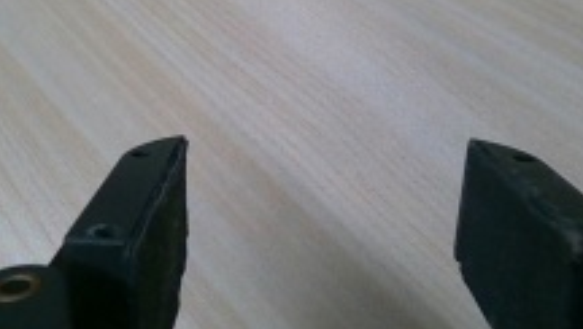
[INFO] Euclidean distance pixel <136, 322> to pixel <39, 39> (cm): 13.5
[INFO] pixel <136, 322> camera depth (cm): 7.0
[INFO] farther target (pixel <55, 281>, pixel <39, 39>): pixel <39, 39>
[INFO] which nearer pixel <468, 17> vs pixel <533, 252>: pixel <533, 252>
[INFO] pixel <414, 214> observed depth (cm): 13.8
